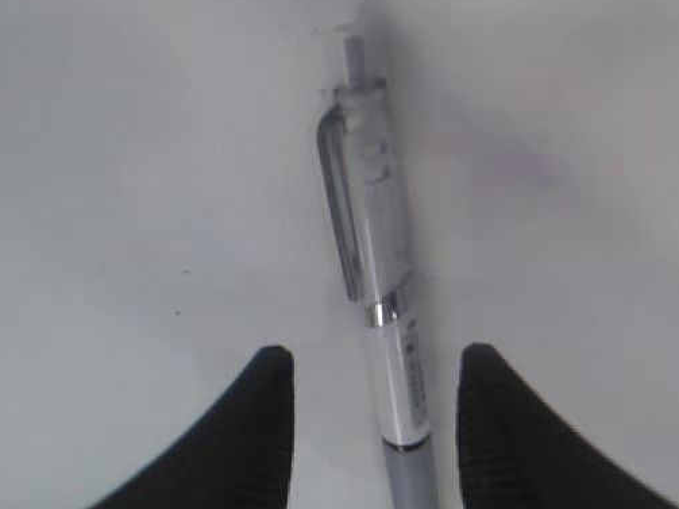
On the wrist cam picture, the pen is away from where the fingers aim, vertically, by 0.04 meters up.
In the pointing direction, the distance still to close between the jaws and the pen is 0.02 meters.
